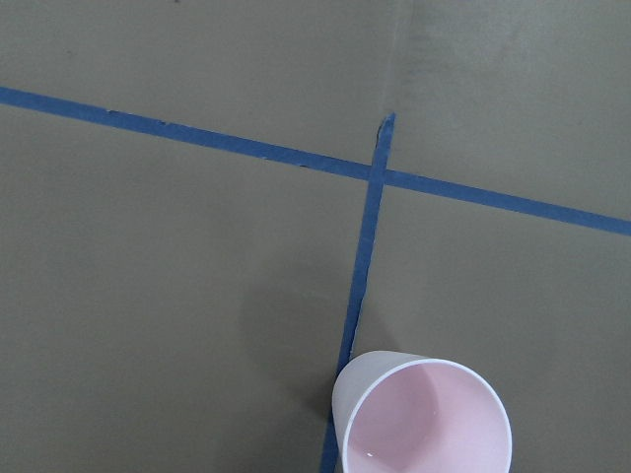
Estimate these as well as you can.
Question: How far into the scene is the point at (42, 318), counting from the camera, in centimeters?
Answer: 25.9 cm

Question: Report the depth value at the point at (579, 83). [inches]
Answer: 12.4 in

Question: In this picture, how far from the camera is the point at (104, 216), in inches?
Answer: 10.5 in

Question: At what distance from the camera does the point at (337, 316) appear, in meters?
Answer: 0.281 m

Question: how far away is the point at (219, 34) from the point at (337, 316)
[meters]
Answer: 0.189 m

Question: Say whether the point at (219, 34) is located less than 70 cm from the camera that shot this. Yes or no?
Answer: Yes

